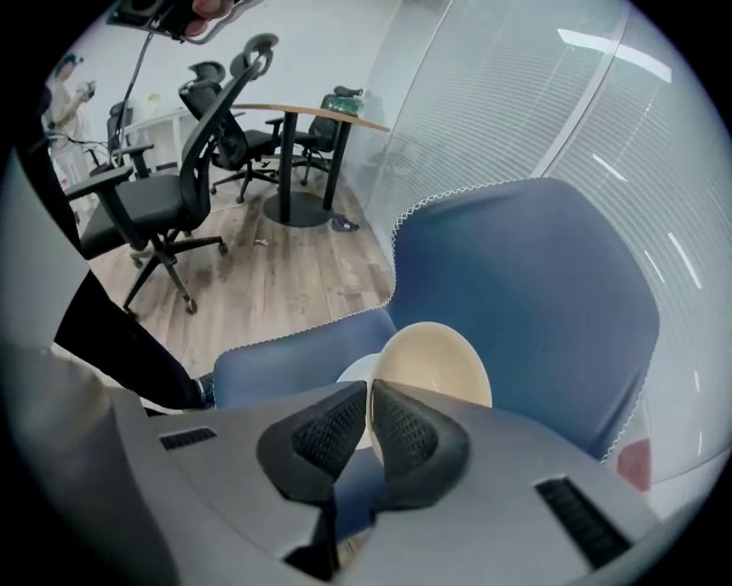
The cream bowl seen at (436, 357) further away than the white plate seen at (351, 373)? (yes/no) No
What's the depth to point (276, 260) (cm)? About 98.6 centimetres
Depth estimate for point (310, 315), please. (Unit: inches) About 34.8 inches
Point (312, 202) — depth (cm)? About 144.7 centimetres
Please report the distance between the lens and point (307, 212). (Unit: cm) About 133.0 centimetres
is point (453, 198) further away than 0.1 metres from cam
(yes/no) Yes
